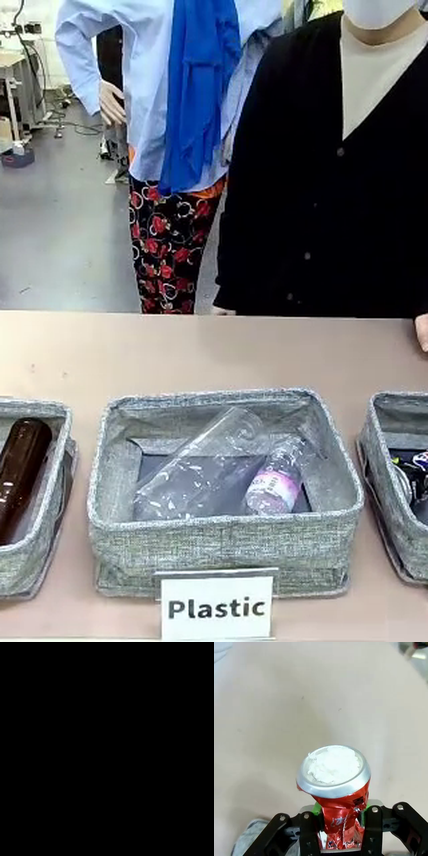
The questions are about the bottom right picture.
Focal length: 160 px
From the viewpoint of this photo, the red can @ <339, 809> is 11 cm away.
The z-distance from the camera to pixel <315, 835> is 8 cm.
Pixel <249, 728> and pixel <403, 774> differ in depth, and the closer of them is pixel <249, 728>.
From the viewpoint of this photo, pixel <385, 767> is 26 cm away.
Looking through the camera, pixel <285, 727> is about 22 cm away.
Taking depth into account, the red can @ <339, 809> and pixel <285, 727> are 15 cm apart.
